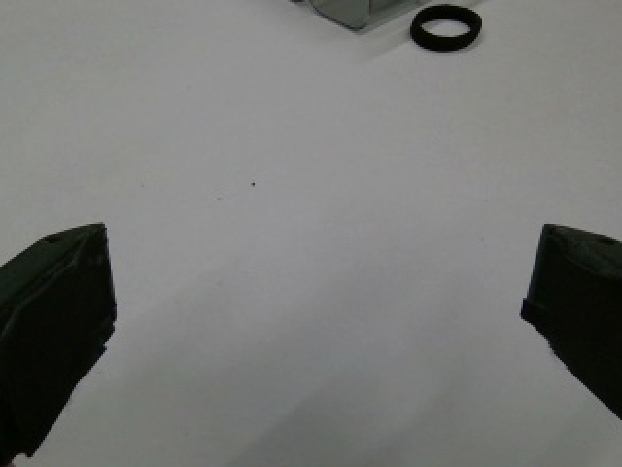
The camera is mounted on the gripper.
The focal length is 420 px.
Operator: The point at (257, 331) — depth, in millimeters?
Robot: 153 mm.
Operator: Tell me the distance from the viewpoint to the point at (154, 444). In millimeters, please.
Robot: 130 mm.
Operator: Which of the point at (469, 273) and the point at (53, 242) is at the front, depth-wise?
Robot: The point at (53, 242).
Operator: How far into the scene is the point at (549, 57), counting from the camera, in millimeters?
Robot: 255 mm.
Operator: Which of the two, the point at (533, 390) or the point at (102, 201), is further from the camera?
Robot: The point at (102, 201).
